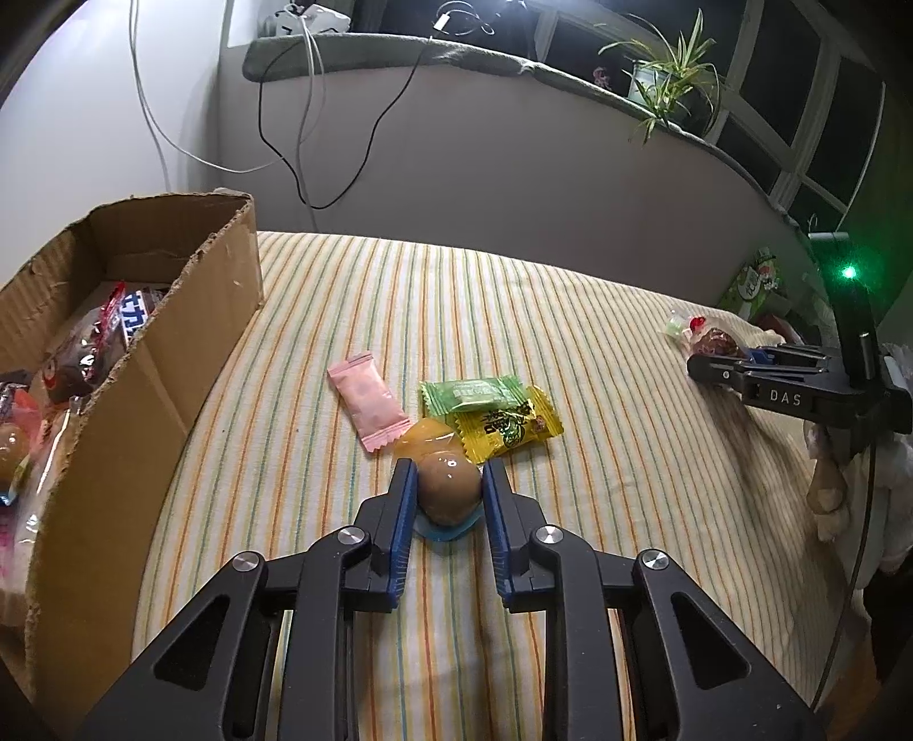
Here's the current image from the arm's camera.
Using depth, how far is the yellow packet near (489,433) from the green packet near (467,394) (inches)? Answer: 0.8
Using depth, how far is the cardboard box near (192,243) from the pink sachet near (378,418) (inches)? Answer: 6.2
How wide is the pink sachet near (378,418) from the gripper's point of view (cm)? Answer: 2.1
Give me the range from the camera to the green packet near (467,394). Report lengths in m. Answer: 0.158
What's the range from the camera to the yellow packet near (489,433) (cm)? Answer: 14.9
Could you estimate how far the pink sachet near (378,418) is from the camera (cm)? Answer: 14.6
